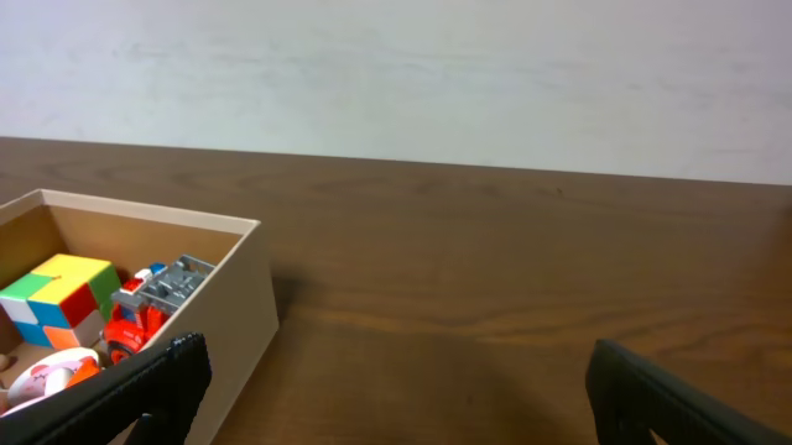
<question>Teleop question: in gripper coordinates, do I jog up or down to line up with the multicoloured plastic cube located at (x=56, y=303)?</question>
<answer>The gripper should go down.</answer>
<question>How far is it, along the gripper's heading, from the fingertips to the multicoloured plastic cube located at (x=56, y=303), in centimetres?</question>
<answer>Roughly 14.8 cm ahead of the tips.</answer>
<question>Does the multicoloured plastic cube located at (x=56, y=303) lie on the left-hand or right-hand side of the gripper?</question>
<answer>Looks like left.</answer>
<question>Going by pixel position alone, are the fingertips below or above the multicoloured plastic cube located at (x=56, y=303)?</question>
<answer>The fingertips appear below the multicoloured plastic cube located at (x=56, y=303) in the frame.</answer>
